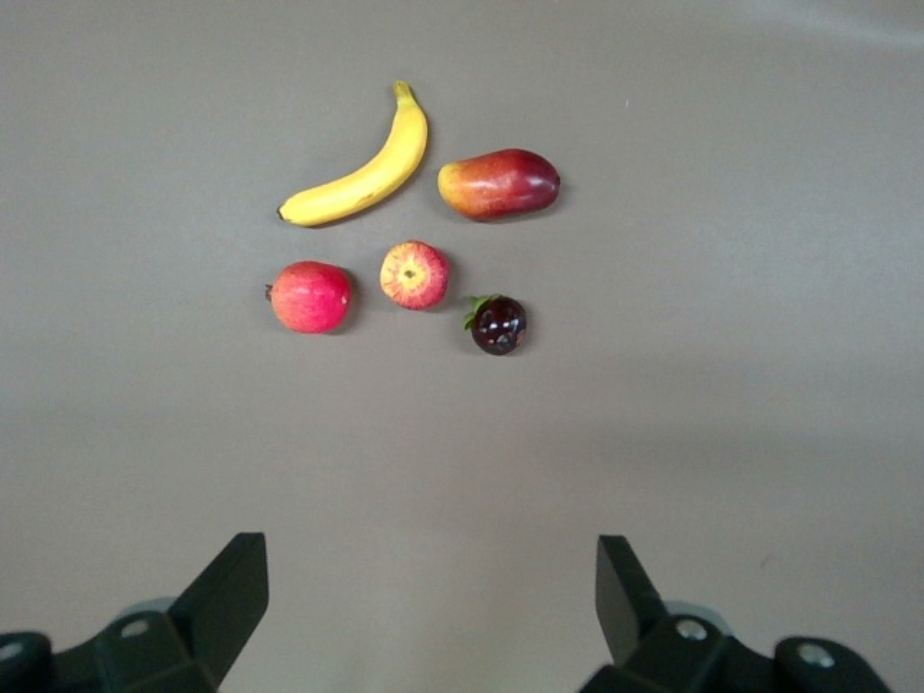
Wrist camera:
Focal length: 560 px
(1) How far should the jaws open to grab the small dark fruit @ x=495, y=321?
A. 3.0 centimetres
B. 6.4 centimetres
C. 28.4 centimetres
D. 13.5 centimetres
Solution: B. 6.4 centimetres
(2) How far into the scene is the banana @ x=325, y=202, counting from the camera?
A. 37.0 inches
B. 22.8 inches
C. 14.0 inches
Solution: B. 22.8 inches
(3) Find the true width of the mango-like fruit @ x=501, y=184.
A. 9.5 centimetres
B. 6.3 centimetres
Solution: B. 6.3 centimetres
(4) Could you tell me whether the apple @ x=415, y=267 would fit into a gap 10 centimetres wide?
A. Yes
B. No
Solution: A. Yes
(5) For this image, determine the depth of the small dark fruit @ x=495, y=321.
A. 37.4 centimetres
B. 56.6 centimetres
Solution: B. 56.6 centimetres
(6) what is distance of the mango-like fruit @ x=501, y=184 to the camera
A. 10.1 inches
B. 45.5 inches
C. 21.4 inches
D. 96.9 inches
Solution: C. 21.4 inches
